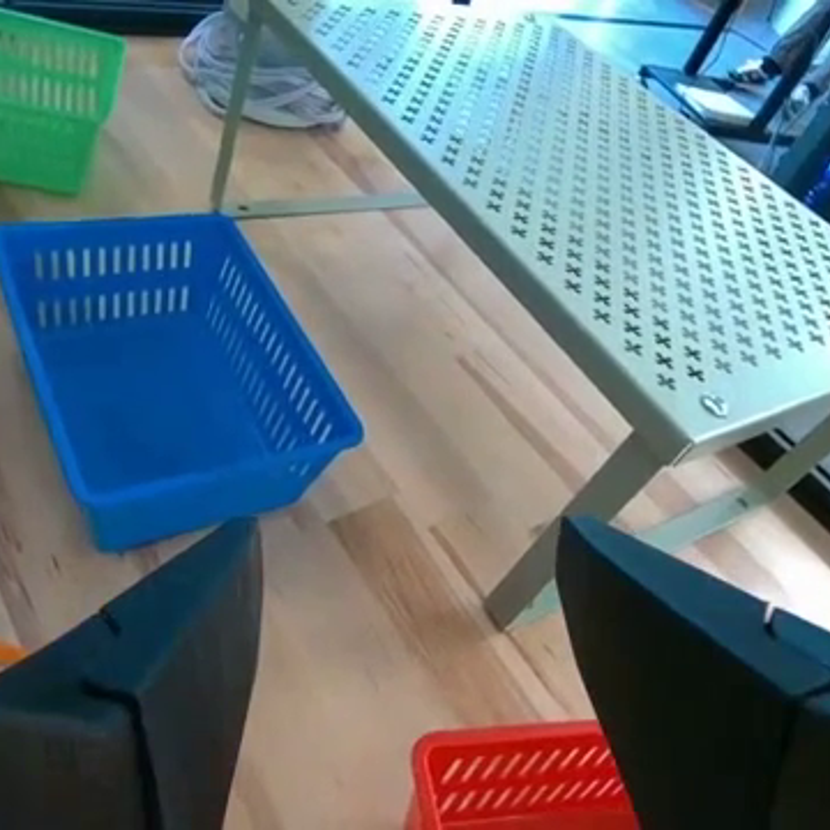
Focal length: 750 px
Would you say the gripper sits to the left of the green basket near (12, 151)?
no

In the photo, does the blue basket near (197, 413) need to be moved right or left to come in line with the stationary gripper?
right

In this wrist-camera shot, is the red basket near (506, 775) to the right or the left of the green basket near (12, 151)?
right

In camera depth, does carrying the red basket near (506, 775) to the blue basket near (197, 413) take it farther from the lens or closer to the lens?
farther

Image-space vertical direction needed to move the blue basket near (197, 413) onto the green basket near (12, 151): up or down?
up

To drag the red basket near (506, 775) across to the green basket near (12, 151), does it go up or down in the image?
up

To get to the red basket near (506, 775), which way along the depth axis does the green basket near (12, 151) move, closer to the camera or farther from it?
closer

